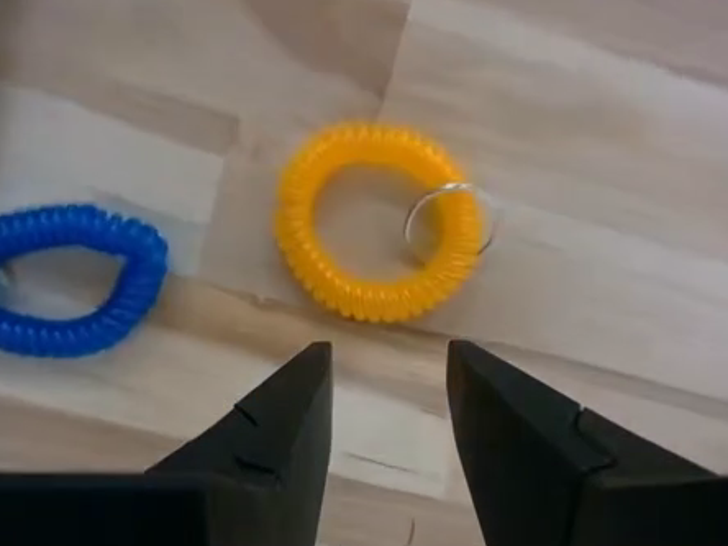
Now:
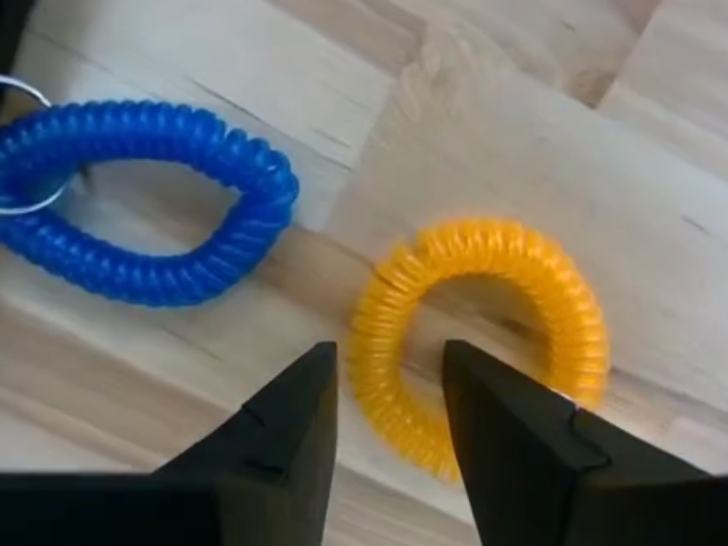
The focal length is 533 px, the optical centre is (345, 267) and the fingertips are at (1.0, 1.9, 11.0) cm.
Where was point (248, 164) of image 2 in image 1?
[125, 236]
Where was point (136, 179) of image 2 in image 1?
[47, 264]
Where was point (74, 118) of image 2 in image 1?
out of view
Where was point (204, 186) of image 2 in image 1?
[99, 259]
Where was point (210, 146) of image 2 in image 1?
[94, 229]
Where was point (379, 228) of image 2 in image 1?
[239, 265]
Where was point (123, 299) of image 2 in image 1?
[49, 356]
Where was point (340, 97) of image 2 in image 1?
[188, 177]
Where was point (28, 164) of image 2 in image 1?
out of view
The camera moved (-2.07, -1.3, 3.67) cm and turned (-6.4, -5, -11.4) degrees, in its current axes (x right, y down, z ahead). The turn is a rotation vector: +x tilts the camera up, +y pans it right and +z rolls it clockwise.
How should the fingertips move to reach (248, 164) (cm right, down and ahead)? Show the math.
Same point in image 1: (125, 236)
Lens distortion: small
With the camera's turn undone = (125, 236) rotated by (6.4, 5, 11.4) degrees = (190, 140)
Disparity in x = 190 - 248 = -58 px
Pixels from centre = 190 - 345 = -155 px
Depth = (focal length * move right - pixels from centre * move ahead) / disparity = (533 * (-2.07) - (-155) * 3.67) / (-58) = (-1103.31 - (-568.85)) / (-58) = -534.46 / (-58) = 9.2 cm
Right of the camera = (x - centre x) * depth / focal length = (248 - 345) * 9.2 / 533 = -1.7 cm
Down from the camera = (y - centre y) * depth / focal length = (164 - 267) * 9.2 / 533 = -1.8 cm
Offset = (right, down, depth) - fingertips = (-1.7, -1.8, 9.2) - (1.0, 1.9, 11.0) = (-2.7, -3.7, -1.8) cm
Between the fingers? no
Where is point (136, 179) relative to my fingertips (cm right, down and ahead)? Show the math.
Same point in image 1: (47, 264)
Lens distortion: small
With the camera's turn undone = (47, 264) rotated by (6.4, 5, 11.4) degrees = (114, 153)
Disparity in y = 153 - 179 = -26 px
Pixels from centre = 153 - 267 = -114 px
Depth = (focal length * move down - pixels from centre * move ahead) / disparity = (533 * (-1.3) - (-114) * 3.67) / (-26) = (-692.9 - (-418.38)) / (-26) = -274.52 / (-26) = 10.6 cm
Right of the camera = (x - centre x) * depth / focal length = (136 - 345) * 10.6 / 533 = -4.2 cm
Down from the camera = (y - centre y) * depth / focal length = (179 - 267) * 10.6 / 533 = -1.8 cm
Offset = (right, down, depth) - fingertips = (-4.2, -1.8, 10.6) - (1.0, 1.9, 11.0) = (-5.2, -3.7, -0.4) cm
Between the fingers? no
